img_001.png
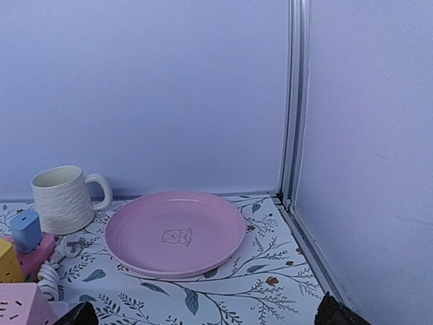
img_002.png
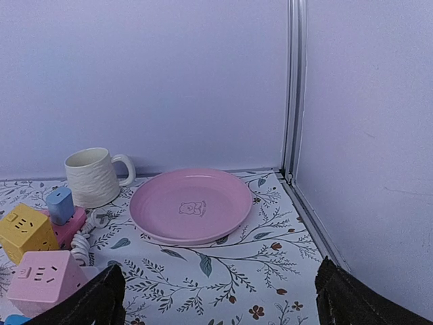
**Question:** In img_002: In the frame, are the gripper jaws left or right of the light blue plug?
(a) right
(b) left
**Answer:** a

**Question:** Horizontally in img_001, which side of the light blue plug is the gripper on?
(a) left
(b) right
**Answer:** b

